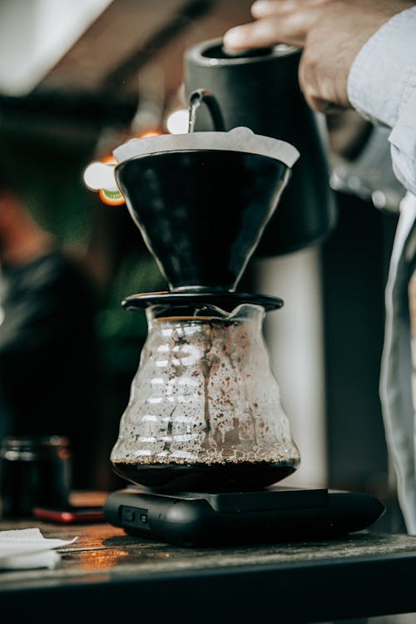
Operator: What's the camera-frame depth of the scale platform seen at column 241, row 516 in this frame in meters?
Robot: The z-distance from the camera to the scale platform seen at column 241, row 516 is 0.709 meters.
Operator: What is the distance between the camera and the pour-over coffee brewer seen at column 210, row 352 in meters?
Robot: Seen from the camera, the pour-over coffee brewer seen at column 210, row 352 lies at a depth of 0.749 meters.
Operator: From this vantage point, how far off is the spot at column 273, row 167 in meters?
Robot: Relative to the camera, the spot at column 273, row 167 sits at a depth of 0.761 meters.
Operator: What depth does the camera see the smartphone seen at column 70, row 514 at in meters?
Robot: Judging by eye, the smartphone seen at column 70, row 514 is 0.863 meters from the camera.
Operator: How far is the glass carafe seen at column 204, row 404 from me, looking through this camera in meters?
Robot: The distance from the camera to the glass carafe seen at column 204, row 404 is 0.735 meters.
